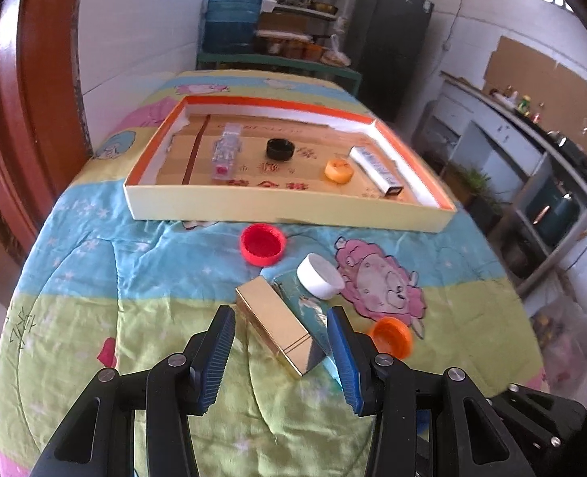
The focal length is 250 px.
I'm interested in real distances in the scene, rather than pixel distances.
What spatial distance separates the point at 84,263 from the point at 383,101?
255.9cm

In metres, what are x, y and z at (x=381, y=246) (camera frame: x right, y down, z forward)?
(0.074, 0.007, 0.201)

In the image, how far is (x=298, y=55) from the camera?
1004 millimetres

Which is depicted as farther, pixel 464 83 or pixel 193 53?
pixel 464 83

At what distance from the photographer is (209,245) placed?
0.538ft

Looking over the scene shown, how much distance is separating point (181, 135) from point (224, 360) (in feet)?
0.871

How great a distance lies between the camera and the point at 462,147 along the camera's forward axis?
1166 millimetres

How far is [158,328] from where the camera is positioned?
0.120m

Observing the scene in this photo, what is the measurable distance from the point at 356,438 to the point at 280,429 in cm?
4.2

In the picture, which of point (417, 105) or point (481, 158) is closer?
point (481, 158)

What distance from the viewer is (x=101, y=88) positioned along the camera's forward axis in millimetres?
213

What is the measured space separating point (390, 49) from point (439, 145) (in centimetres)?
109.3

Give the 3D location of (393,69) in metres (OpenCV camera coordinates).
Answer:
(0.946, -1.570, 1.791)

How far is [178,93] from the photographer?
399mm

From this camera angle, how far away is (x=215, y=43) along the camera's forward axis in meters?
0.862

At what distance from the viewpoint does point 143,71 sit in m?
0.335

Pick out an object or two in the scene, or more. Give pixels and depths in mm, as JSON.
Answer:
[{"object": "red cap", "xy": [262, 244], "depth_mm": 175}, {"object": "teal lighter", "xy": [308, 308], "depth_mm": 140}, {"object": "small orange cap", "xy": [339, 171], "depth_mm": 246}, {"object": "white cap", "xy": [320, 276], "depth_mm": 143}, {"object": "black cap", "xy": [280, 149], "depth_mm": 260}, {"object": "gold box", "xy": [277, 330], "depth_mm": 123}]
